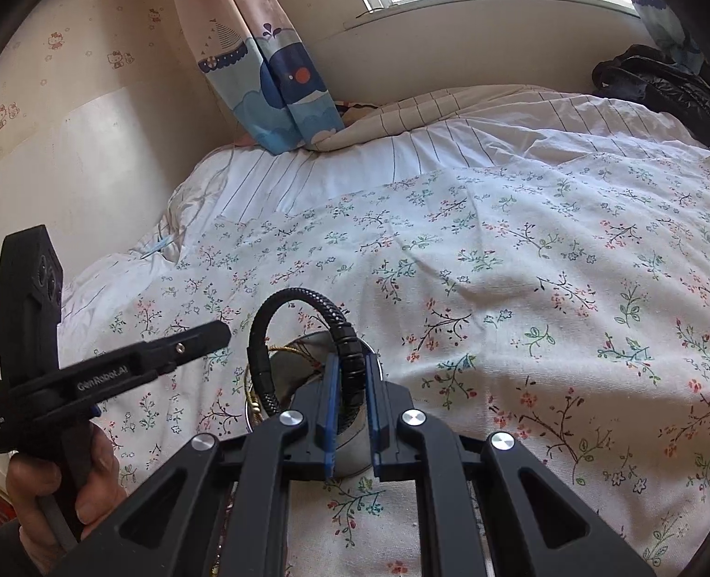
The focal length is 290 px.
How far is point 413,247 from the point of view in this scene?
289 mm

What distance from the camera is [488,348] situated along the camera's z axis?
16.4 cm

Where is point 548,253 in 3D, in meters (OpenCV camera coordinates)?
(0.174, -0.033, 0.213)

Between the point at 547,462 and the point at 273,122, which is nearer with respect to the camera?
the point at 547,462

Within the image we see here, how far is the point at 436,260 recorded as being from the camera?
252mm

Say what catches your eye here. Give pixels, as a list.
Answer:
- black bracelet (305,344)

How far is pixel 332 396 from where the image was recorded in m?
0.092

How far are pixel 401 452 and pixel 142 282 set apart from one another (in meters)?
0.607

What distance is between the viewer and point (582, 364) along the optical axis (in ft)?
0.400

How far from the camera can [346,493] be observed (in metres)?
0.152

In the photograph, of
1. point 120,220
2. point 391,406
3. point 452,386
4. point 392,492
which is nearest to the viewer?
point 391,406

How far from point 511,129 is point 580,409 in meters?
0.555

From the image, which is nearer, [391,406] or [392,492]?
[391,406]

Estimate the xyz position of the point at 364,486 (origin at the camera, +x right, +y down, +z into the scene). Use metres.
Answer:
(0.006, 0.128, 0.152)

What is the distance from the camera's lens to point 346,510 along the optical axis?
0.143 metres

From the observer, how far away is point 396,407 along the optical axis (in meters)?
0.087

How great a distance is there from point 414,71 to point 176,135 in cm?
89.2

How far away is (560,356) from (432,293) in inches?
4.60
